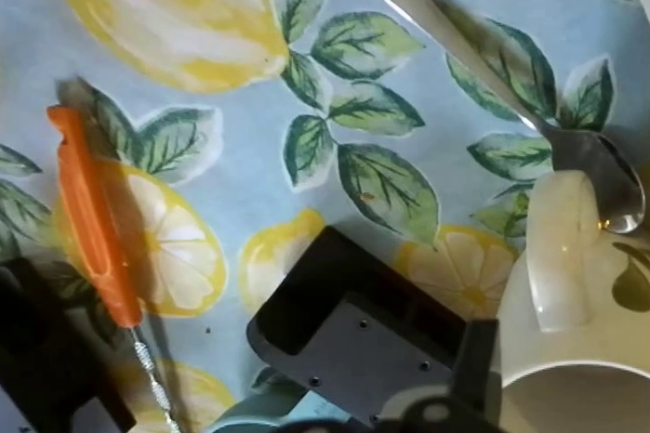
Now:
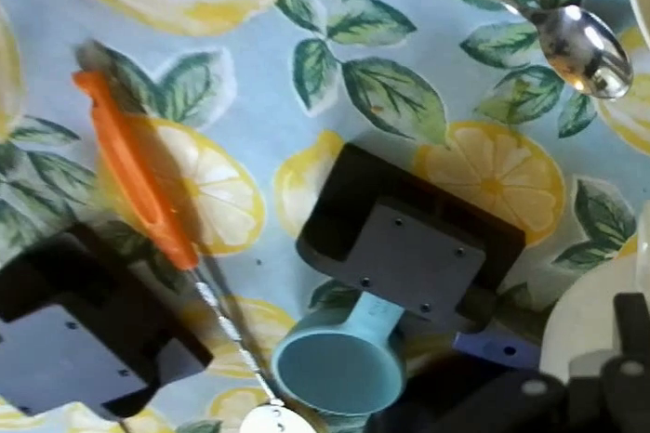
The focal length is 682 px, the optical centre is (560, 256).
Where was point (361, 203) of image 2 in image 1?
[328, 294]
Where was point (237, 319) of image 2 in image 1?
[171, 386]
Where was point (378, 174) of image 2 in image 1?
[355, 264]
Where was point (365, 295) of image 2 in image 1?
[312, 394]
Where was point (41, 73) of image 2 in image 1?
[15, 101]
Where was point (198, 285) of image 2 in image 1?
[136, 345]
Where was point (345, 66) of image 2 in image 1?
[341, 148]
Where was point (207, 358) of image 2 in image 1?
[129, 423]
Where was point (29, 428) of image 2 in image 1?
out of view
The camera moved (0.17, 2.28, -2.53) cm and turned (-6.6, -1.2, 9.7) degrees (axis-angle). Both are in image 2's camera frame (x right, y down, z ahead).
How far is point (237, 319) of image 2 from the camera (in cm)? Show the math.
In image 1: (171, 386)
Lens distortion: small
Corrected for the turn = (171, 386) rotated by (6.6, 1.2, -9.7) degrees = (217, 365)
Parallax in y = 365 - 319 = 46 px
Pixels from centre = 365 - 256 = 109 px
Depth = (focal length * move down - pixels from centre * move ahead) / parallax = (682 * 2.28 - 109 * (-2.53)) / 46 = (1554.96 - (-275.77)) / 46 = 1830.73 / 46 = 39.8 cm
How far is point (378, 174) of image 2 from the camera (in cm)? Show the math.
In image 1: (355, 264)
Lens distortion: small
Corrected for the turn = (355, 264) rotated by (6.6, 1.2, -9.7) degrees = (368, 219)
Parallax in y = 219 - 174 = 45 px
Pixels from centre = 219 - 256 = -37 px
Depth = (focal length * move down - pixels from centre * move ahead) / parallax = (682 * 2.28 - (-37) * (-2.53)) / 45 = (1554.96 - 93.61) / 45 = 1461.35 / 45 = 32.5 cm
